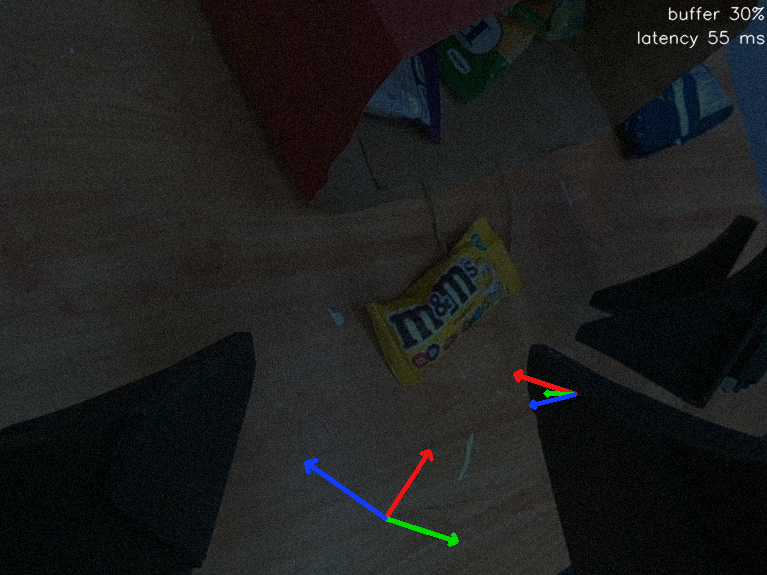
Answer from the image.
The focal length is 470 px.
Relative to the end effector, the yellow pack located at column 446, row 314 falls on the right.
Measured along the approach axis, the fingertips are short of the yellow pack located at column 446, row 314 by 105 mm.
